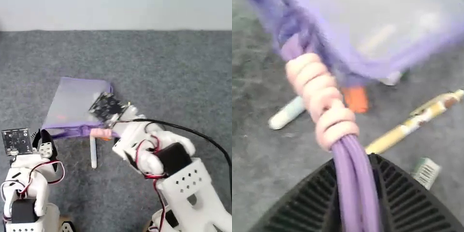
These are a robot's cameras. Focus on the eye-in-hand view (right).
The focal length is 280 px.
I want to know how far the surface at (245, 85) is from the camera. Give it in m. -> About 0.252 m from the camera.
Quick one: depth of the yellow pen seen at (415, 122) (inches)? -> The depth is 10.1 in.
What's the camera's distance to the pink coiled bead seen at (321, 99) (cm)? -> Looks like 11.8 cm.
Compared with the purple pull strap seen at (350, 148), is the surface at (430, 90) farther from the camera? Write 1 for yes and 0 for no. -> 1
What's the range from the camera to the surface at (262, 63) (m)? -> It's about 0.257 m away.
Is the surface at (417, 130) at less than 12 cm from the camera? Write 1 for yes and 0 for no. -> 0
